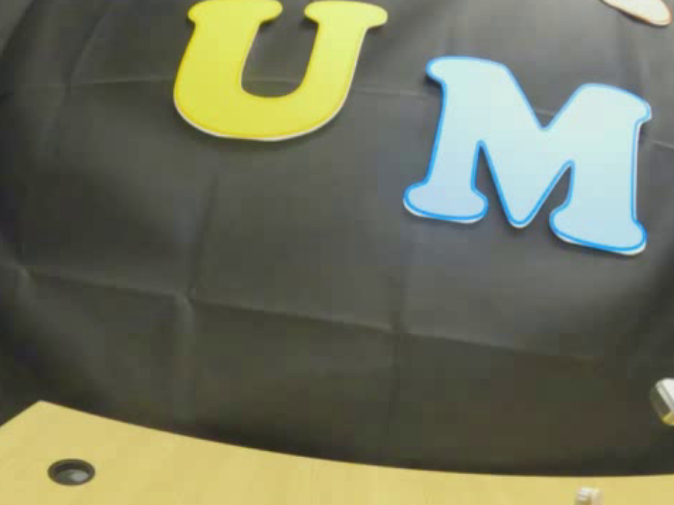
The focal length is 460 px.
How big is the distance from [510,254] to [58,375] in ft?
2.67

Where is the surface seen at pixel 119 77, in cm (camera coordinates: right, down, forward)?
(-41.8, -40.1, 73.4)

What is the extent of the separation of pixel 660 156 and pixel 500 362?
532 mm

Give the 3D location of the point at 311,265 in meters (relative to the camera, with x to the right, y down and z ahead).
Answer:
(-0.040, 0.023, 0.692)

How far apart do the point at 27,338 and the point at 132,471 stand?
1.387ft

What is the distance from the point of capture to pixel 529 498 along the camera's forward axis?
19.29 inches

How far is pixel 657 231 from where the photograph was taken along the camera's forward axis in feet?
2.14

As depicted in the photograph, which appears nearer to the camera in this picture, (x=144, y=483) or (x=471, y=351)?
(x=144, y=483)

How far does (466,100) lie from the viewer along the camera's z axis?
706mm

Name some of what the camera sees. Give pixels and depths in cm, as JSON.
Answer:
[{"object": "booth wall cloth", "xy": [263, 280], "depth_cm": 69.0}]

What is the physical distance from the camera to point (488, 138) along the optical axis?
2.278ft

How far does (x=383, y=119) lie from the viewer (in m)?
0.72

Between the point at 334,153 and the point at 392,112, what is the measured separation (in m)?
0.13

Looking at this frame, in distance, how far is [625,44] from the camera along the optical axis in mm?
675

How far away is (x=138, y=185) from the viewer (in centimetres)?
70.9

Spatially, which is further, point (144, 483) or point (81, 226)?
point (81, 226)

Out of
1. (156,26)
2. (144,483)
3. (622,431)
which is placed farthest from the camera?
(156,26)

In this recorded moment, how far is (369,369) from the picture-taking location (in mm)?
670
